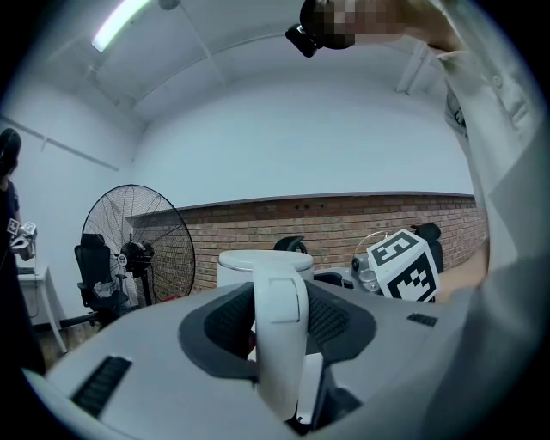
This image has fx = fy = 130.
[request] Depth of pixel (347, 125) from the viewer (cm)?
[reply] 85.4 cm
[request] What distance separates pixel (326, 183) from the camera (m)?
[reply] 0.828 m
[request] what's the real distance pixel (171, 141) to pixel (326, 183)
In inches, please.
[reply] 65.8 in
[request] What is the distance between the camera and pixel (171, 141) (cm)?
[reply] 109.8 cm
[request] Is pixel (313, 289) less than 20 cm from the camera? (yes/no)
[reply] Yes
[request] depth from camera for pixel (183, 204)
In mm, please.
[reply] 971 mm
